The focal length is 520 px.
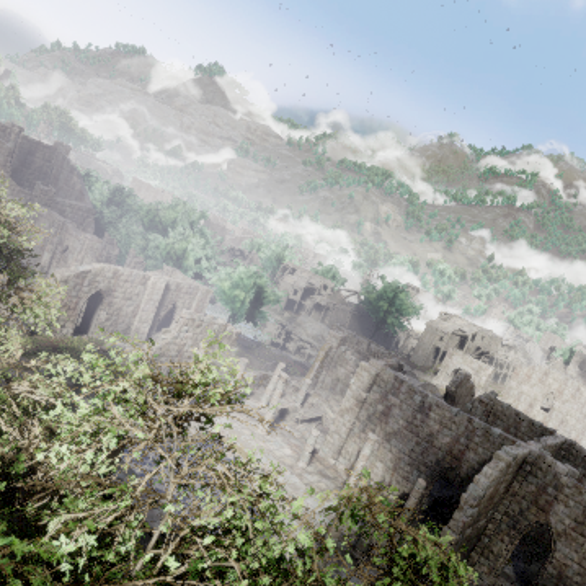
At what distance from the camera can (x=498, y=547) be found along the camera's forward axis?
78.3ft

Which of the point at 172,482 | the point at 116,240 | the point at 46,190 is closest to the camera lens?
the point at 172,482

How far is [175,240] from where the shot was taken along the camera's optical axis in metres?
57.2

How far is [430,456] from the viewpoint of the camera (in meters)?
27.2

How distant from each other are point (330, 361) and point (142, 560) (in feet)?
129

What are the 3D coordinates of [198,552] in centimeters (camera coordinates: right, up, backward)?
(-93, -265, -521)

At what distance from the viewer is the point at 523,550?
1124 inches

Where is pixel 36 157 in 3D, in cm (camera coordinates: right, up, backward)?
(-2767, 1435, -6519)

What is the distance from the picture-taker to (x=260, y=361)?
54425 mm

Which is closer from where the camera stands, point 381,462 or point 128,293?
point 381,462

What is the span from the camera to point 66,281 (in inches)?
1568

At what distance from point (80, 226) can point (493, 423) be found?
47.6m

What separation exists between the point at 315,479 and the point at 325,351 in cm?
1617

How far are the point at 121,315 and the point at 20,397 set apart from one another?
1433 inches

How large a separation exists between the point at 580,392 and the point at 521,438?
39.7 meters

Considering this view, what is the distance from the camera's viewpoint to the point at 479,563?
24337 mm

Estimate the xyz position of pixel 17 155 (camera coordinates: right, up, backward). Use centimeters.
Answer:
(-2905, 1414, -6385)

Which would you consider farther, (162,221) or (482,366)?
(482,366)

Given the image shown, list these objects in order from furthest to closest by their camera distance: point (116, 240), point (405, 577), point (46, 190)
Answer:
point (116, 240) > point (46, 190) > point (405, 577)

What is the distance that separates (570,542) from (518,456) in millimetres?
4944

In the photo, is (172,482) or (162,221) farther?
(162,221)

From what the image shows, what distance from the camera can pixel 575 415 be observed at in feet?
212

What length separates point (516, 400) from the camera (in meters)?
71.0
